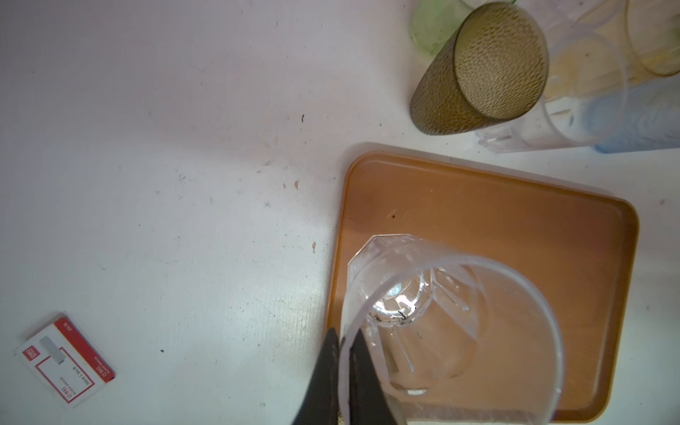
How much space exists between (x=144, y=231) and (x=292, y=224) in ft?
0.454

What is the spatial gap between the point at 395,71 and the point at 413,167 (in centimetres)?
9.8

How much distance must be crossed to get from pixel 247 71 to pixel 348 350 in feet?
0.817

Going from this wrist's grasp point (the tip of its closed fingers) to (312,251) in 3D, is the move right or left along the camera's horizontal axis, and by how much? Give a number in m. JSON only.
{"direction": "left", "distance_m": 0.031}

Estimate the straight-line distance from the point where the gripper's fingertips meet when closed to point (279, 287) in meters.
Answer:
0.169

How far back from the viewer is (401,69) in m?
0.256

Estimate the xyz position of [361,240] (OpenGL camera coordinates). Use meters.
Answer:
(0.021, -0.031, -0.254)

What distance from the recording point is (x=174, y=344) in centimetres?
23.6

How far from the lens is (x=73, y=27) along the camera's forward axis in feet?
0.690

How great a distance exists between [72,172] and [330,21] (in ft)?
0.907

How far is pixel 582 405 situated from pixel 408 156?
0.390 m

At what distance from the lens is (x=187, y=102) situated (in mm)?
227

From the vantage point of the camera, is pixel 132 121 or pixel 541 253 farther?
pixel 541 253

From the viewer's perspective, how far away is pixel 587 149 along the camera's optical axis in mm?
298

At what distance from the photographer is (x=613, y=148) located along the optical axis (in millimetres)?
281

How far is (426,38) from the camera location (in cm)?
23.5

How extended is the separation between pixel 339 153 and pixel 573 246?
1.019 feet

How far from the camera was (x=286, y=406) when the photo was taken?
0.256m

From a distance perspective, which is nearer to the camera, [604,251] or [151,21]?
[151,21]

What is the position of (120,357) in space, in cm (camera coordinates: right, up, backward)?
(-21.4, -13.4, -22.9)

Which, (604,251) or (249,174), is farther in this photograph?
(604,251)

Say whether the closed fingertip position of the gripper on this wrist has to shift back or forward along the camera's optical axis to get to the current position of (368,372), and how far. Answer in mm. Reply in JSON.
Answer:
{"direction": "back", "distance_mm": 27}

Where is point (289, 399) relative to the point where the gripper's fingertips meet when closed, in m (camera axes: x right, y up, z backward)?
(-0.056, -0.141, -0.162)

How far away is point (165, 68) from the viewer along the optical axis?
22.3 centimetres

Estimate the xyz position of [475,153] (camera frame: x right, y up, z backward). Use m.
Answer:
(0.154, 0.060, -0.275)
